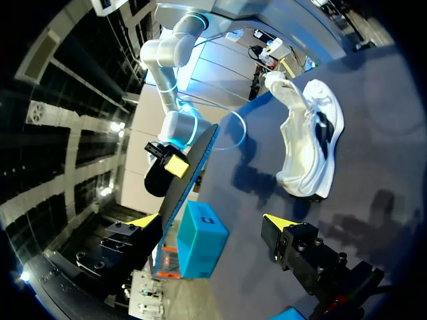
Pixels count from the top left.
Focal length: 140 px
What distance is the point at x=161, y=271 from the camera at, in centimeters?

Around 221.9 cm.

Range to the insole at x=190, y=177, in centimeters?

Around 15.9 cm.

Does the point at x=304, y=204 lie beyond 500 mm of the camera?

No.

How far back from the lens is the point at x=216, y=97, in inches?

Around 85.6 in.

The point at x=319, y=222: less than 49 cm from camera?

Yes.

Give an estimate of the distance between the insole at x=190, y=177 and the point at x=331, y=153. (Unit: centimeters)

Around 27.9 cm.

